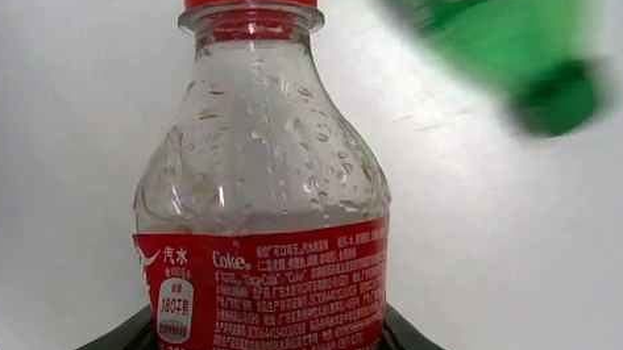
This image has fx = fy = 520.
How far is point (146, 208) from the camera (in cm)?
10.3
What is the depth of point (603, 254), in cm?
24.0
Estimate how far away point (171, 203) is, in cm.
9.7
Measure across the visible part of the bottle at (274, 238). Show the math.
True size ≈ 5.1 cm
Edge pixels: (135, 238), (386, 238)
Apparent size = 386 − 135 = 251 px
